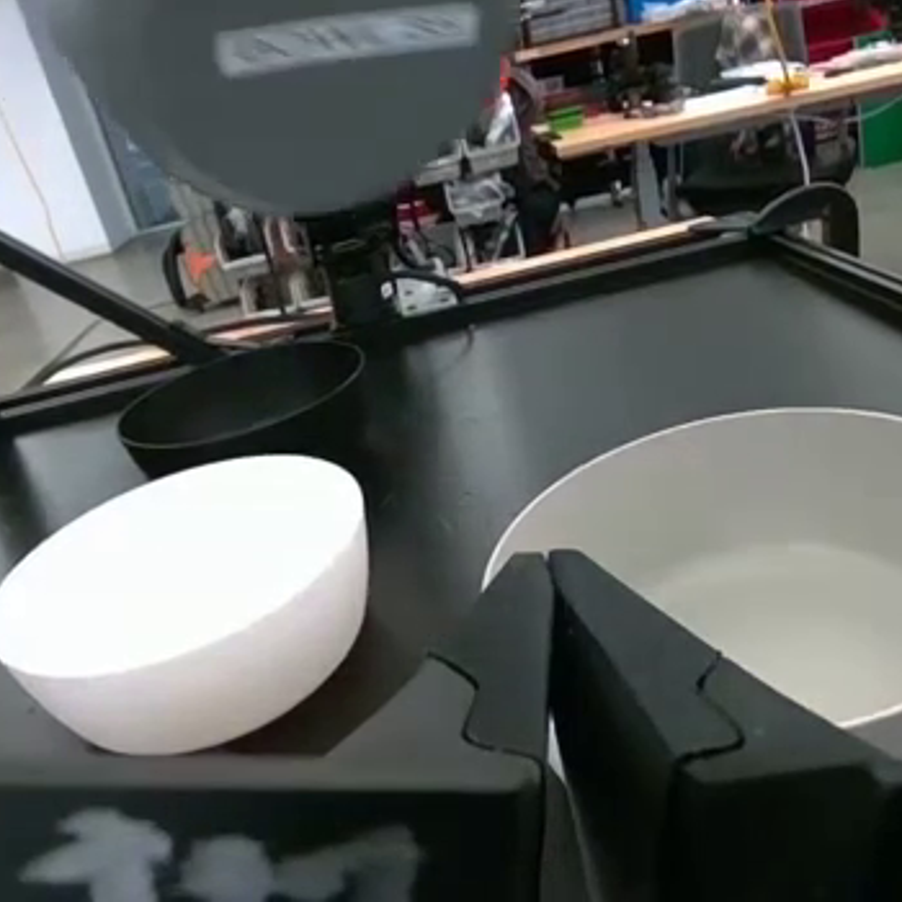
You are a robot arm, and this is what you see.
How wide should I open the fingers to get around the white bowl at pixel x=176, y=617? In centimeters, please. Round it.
I'd estimate 13 centimeters.

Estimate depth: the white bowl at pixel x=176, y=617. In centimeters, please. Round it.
The camera is 39 centimeters from the white bowl at pixel x=176, y=617.

